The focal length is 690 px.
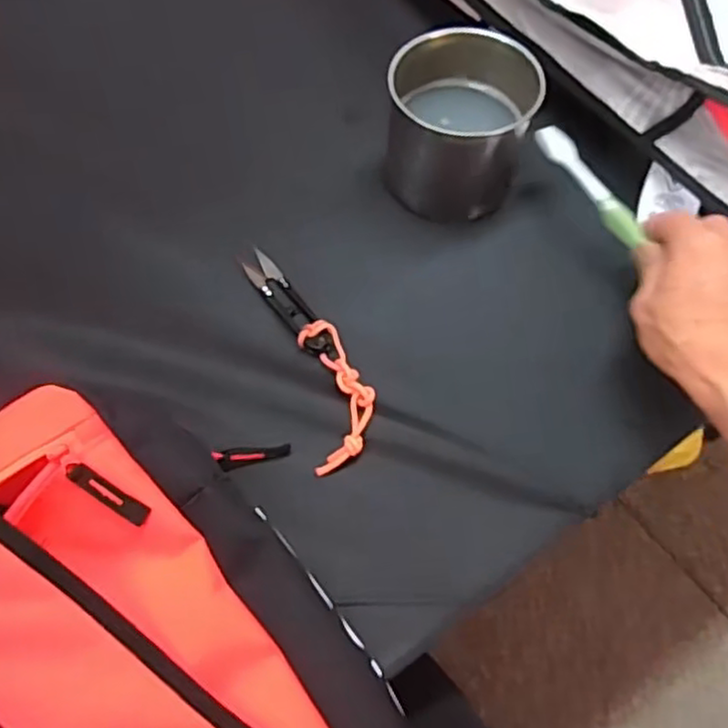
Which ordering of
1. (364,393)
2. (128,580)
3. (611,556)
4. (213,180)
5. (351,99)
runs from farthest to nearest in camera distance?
1. (611,556)
2. (351,99)
3. (213,180)
4. (364,393)
5. (128,580)

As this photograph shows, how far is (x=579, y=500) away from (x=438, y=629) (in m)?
0.120

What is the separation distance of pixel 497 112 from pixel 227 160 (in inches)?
8.34

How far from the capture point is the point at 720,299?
1.288 feet

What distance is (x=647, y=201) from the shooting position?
529mm

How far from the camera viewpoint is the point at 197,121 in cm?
54.2

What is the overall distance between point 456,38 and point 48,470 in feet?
1.230

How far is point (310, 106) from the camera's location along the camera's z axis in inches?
23.29

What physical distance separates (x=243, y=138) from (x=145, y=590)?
1.199 feet

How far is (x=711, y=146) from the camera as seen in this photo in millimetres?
505

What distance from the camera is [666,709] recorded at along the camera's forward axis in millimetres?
1065

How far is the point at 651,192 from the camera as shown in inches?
20.69

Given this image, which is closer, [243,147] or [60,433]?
[60,433]

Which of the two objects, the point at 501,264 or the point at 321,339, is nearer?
the point at 321,339

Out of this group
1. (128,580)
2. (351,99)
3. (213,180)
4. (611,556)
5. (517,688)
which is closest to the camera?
(128,580)

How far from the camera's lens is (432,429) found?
1.455 feet

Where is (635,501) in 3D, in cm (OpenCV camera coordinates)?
(45.4, 23.1, 119.7)

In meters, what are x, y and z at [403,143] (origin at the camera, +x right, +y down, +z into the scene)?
(0.027, -0.160, 0.500)

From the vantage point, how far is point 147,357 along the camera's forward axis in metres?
0.439

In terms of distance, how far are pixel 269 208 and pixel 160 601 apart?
0.319 m

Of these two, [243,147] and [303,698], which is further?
[243,147]

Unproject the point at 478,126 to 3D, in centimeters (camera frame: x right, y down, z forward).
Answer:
(8.2, -17.3, 50.7)

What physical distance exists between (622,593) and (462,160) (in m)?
0.895
